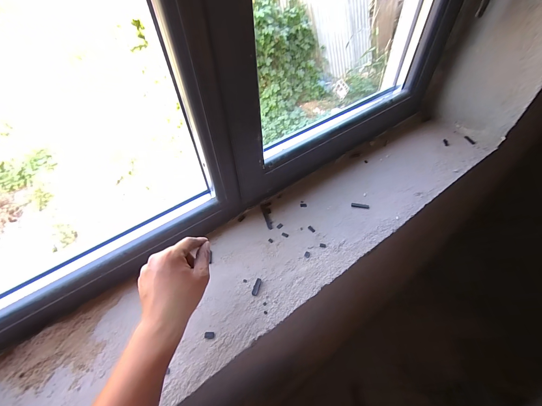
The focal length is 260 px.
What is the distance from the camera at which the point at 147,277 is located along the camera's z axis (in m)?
0.339

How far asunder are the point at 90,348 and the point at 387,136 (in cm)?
81.4

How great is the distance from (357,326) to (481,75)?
1.998 metres

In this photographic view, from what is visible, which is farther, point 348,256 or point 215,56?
point 348,256

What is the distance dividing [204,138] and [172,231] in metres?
0.194

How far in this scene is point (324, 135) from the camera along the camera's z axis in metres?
0.587

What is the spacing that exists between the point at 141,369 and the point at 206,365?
131 mm

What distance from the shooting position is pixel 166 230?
0.475m

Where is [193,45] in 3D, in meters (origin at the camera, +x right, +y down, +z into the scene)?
(-0.094, -0.191, 0.311)

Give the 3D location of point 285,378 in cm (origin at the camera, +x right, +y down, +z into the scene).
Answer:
(11.0, 138.0, 201.1)

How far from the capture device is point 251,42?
0.347 metres

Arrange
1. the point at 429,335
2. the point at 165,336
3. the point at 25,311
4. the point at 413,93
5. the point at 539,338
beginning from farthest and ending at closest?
1. the point at 429,335
2. the point at 539,338
3. the point at 413,93
4. the point at 25,311
5. the point at 165,336

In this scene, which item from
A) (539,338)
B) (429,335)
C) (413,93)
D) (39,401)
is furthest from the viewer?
(429,335)

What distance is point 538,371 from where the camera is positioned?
5.174 feet

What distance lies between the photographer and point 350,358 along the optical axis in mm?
2069

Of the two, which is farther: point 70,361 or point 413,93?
point 413,93

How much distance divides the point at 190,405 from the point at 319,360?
1011 mm

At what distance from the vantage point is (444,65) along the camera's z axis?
69.7 cm

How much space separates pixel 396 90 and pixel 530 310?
1.810 metres

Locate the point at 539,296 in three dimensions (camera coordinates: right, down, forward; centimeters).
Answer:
(165.2, 57.6, 157.9)

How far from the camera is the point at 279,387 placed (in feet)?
6.480

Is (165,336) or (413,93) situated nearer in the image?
(165,336)

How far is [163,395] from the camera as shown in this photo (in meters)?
0.362
